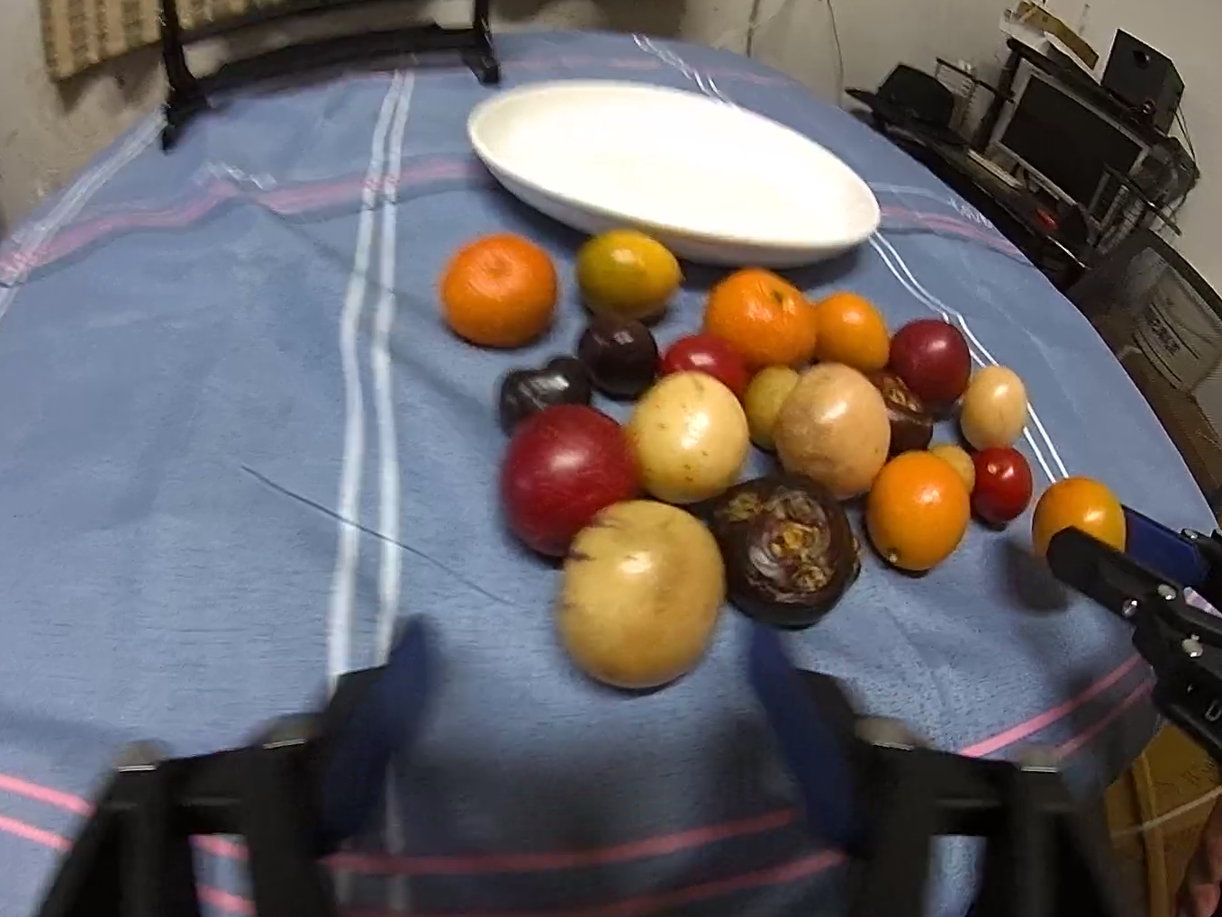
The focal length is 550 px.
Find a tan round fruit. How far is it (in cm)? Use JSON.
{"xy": [644, 579], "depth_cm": 11.6}
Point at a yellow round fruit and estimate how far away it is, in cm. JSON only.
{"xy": [629, 274], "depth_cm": 20.3}
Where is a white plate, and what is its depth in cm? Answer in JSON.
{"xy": [724, 185], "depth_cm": 31.7}
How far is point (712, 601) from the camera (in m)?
0.124
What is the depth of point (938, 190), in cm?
39.5
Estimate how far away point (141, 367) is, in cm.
18.2
